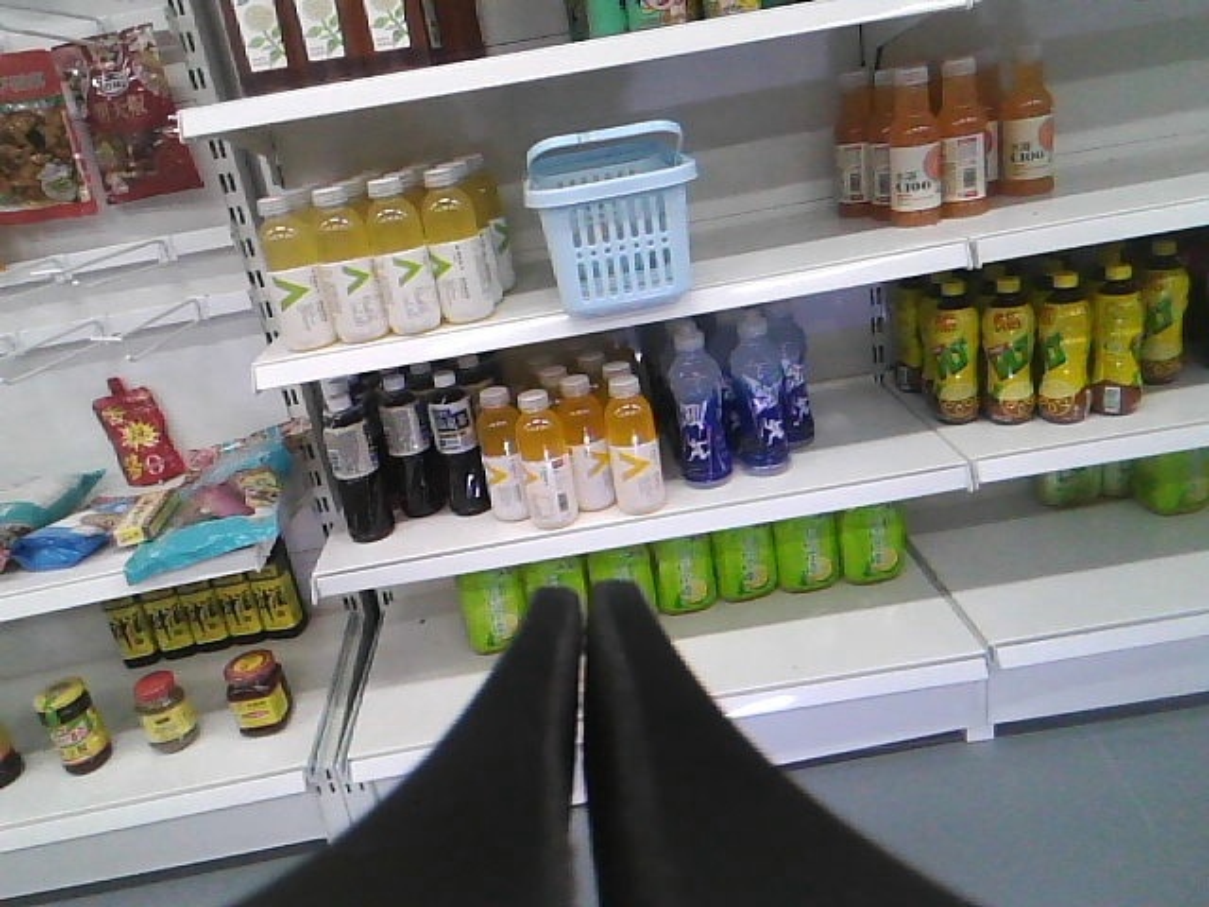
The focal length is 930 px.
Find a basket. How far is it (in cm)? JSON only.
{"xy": [611, 199], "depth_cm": 103.0}
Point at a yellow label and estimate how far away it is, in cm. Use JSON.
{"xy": [254, 713], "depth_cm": 132.8}
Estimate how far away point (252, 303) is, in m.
1.423
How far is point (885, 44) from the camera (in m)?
1.385
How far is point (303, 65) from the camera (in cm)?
104.8
